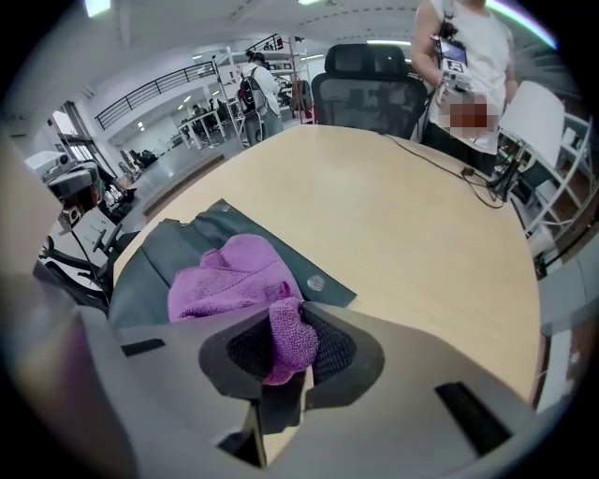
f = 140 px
what is distance of the point at 359,261 to the camera
(Unit: centimetres)

Maybe 17.3 cm.

Looking at this photo, what's the depth of the snap stud @ 316,282 in centimetres?

Roughly 15.6 cm.

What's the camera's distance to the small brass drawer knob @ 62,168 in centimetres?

I can't answer that: there isn't a small brass drawer knob in the photo.

